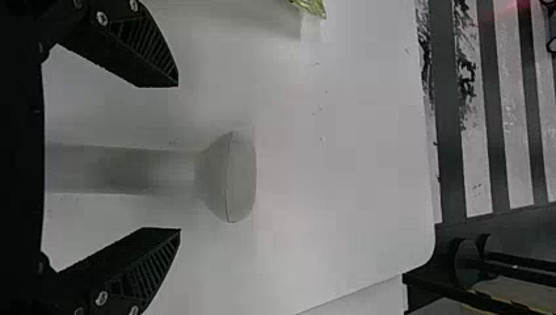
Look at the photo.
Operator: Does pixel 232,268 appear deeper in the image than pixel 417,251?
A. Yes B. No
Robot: B. No
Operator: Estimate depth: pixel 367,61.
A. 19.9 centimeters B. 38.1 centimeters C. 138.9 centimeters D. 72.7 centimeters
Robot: B. 38.1 centimeters
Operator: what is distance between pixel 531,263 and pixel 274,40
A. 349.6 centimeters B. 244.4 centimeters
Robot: B. 244.4 centimeters
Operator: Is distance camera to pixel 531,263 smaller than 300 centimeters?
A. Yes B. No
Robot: A. Yes
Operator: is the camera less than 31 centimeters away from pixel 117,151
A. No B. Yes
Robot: B. Yes
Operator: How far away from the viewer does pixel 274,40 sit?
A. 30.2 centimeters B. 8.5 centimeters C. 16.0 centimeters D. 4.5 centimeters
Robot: A. 30.2 centimeters
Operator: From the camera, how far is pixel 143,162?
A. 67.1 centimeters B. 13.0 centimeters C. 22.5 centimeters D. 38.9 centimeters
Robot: C. 22.5 centimeters
